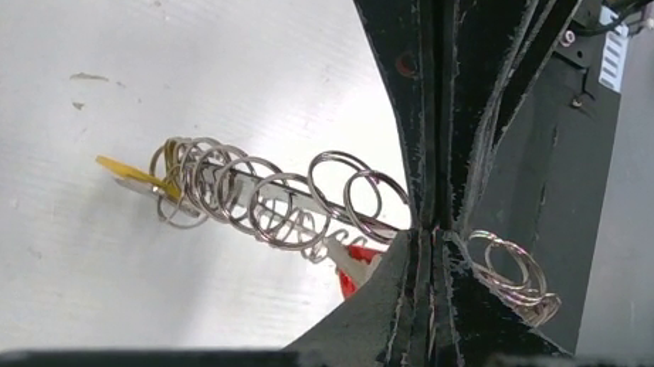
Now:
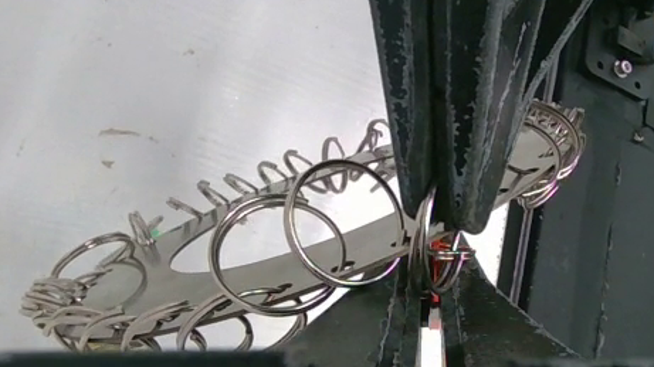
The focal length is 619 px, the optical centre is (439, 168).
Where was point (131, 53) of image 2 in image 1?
[100, 2]
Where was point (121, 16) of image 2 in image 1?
out of view
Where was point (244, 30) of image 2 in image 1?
out of view
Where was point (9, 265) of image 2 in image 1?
out of view
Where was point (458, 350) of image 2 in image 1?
on the gripper
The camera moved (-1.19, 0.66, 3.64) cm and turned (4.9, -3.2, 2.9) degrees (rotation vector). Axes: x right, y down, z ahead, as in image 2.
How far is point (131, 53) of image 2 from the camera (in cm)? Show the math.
In image 1: (100, 2)
Lens distortion: small
Corrected for the turn = (100, 2) rotated by (-4.9, 3.2, -2.9) degrees = (143, 77)
Parallax in y = 77 - 53 = 24 px
Pixels from centre = 77 - 168 = -91 px
Depth = (focal length · move down - pixels from centre · move ahead) / parallax = (619 · 0.66 - (-91) · 3.64) / 24 = (408.54 - (-331.24)) / 24 = 739.78 / 24 = 30.8 cm
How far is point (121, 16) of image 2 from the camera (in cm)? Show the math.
In image 1: out of view, so can't triangulate
Estimated depth ≈ 31.3 cm
